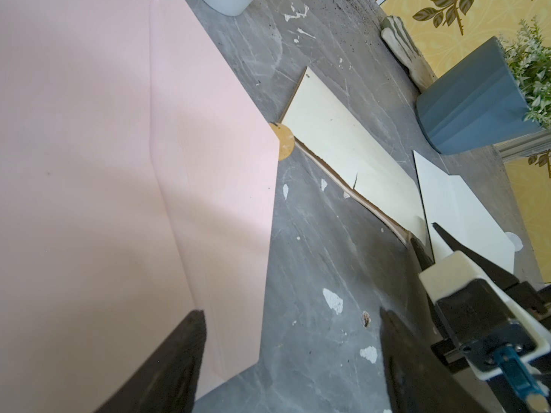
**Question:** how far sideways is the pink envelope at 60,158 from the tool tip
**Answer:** left: 10.1 cm

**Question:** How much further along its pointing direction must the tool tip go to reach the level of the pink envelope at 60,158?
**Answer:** about 4.2 cm

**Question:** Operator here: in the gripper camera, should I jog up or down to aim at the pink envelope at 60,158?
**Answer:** up

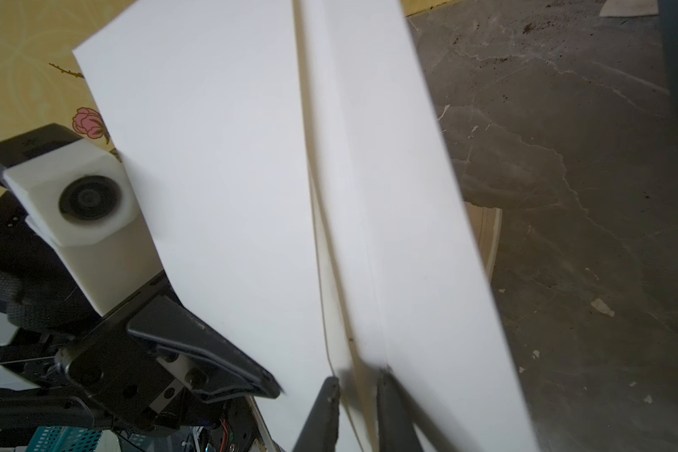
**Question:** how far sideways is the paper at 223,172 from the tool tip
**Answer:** left: 4.1 cm

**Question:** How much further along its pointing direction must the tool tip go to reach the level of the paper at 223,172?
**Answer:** about 2.5 cm

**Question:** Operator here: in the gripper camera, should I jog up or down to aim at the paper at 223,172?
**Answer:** up

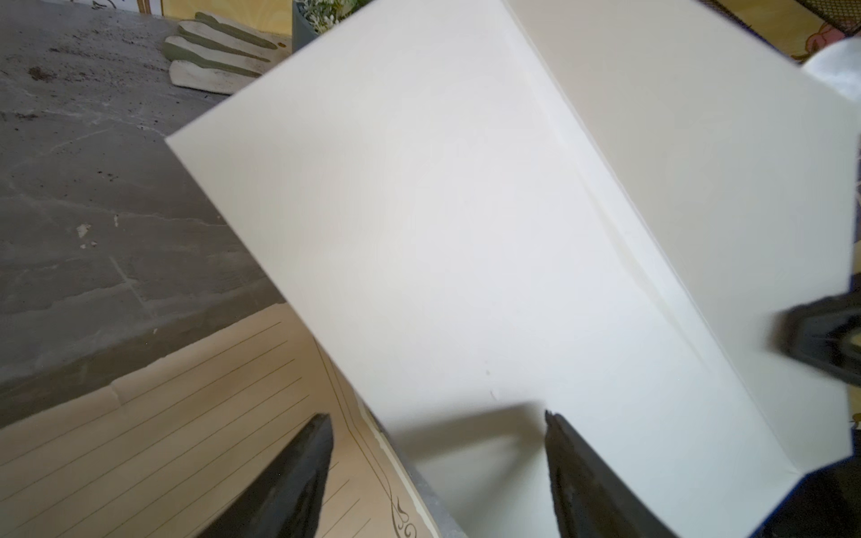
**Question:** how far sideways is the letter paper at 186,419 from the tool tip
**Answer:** left: 12.3 cm

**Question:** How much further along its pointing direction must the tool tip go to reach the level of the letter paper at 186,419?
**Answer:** about 3.8 cm

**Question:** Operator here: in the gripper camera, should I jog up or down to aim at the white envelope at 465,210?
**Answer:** up

